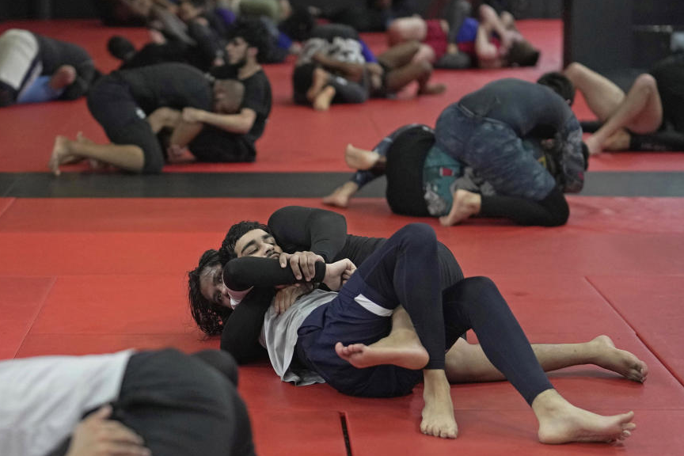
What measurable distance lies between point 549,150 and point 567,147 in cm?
21

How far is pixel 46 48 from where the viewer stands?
1629 centimetres

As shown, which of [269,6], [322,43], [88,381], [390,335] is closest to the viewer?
[88,381]

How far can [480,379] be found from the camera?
20.3 ft

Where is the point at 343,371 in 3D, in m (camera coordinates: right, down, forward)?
(0.00, 0.45, 5.87)

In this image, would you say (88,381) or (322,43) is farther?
(322,43)

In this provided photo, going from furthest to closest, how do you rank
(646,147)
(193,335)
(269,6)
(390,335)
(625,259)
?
(269,6) → (646,147) → (625,259) → (193,335) → (390,335)

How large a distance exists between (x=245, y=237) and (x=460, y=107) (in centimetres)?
343

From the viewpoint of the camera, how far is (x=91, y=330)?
6.94m

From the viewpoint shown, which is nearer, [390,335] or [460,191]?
[390,335]

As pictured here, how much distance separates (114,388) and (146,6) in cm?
2342

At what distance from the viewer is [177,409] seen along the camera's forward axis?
12.5 ft

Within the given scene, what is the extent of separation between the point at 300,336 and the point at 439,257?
0.59 m

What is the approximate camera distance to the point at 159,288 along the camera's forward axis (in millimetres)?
7908

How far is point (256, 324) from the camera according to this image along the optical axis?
20.4 feet

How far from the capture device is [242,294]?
632 centimetres

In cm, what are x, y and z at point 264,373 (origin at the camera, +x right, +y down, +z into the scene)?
(-26, 49, 635)

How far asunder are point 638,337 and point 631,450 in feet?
5.63

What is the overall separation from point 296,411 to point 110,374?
6.32ft

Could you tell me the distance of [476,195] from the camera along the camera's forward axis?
9.61 meters

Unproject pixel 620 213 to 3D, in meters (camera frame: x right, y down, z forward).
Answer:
(1.56, -0.08, 10.48)

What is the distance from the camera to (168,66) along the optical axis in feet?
40.2

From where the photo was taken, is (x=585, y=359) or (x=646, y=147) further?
(x=646, y=147)
